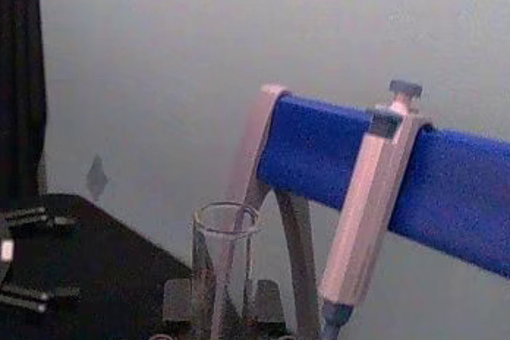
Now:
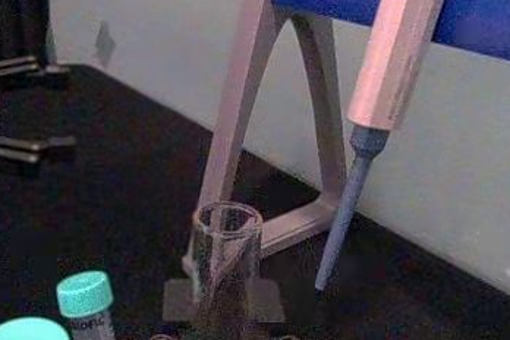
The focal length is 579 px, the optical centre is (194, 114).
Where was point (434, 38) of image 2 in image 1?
[389, 229]
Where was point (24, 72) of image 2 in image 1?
[35, 222]
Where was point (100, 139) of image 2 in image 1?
[90, 277]
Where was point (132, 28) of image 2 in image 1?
[125, 168]
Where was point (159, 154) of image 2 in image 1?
[146, 294]
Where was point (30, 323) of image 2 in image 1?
out of view
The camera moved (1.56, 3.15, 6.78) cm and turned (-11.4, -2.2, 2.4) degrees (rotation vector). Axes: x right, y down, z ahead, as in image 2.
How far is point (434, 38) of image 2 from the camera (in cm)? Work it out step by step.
Match in image 1: (389, 229)
Lens distortion: small
With the camera's turn undone = (389, 229) rotated by (11.4, 2.2, -2.4) degrees = (413, 104)
Disparity in y = 104 - 38 = 66 px
Pixels from centre = 104 - 114 = -10 px
Depth = (focal length * move down - pixels from centre * move ahead) / disparity = (579 * 3.15 - (-10) * 6.78) / 66 = (1823.85 - (-67.8)) / 66 = 1891.65 / 66 = 28.7 cm
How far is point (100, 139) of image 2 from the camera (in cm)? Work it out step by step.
Match in image 1: (90, 277)
Lens distortion: small
With the camera's turn undone = (90, 277) rotated by (11.4, 2.2, -2.4) degrees = (120, 161)
Disparity in y = 161 - 139 = 22 px
Pixels from centre = 161 - 114 = 47 px
Depth = (focal length * move down - pixels from centre * move ahead) / disparity = (579 * 3.15 - 47 * 6.78) / 22 = (1823.85 - 318.66) / 22 = 1505.19 / 22 = 68.4 cm
